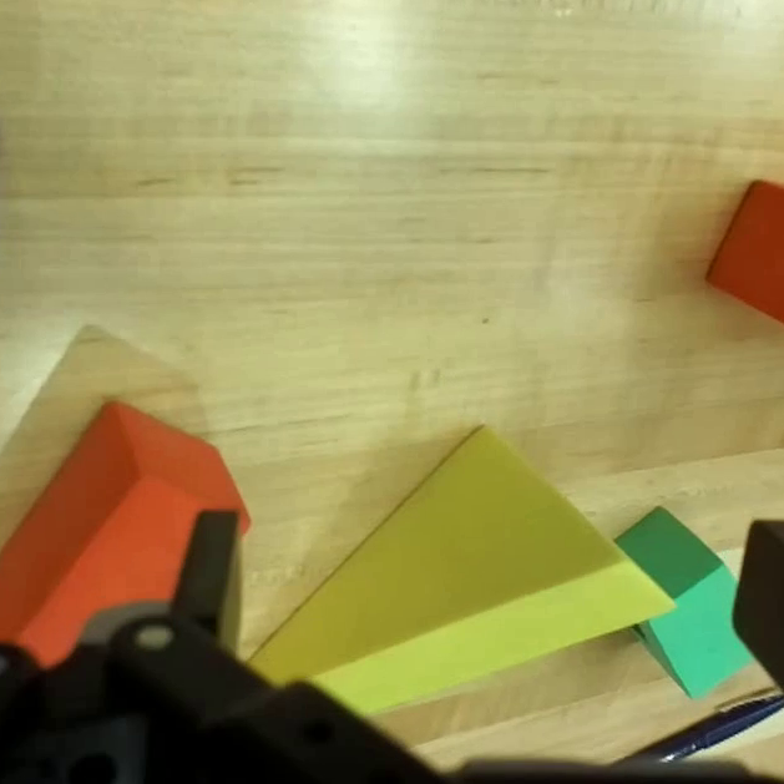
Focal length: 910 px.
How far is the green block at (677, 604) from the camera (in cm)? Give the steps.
Actual size ~ 4.0 cm
Edge pixels: (638, 634), (725, 568)
Size in pixels = sqrt((725 - 638)**2 + (634 - 568)**2) = 109 px
Distance = focal length * actual size / size in pixels = 910 * 4.0 / 109 = 33.4 cm
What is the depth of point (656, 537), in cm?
35.5
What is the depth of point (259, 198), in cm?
23.0
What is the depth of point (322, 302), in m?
0.253
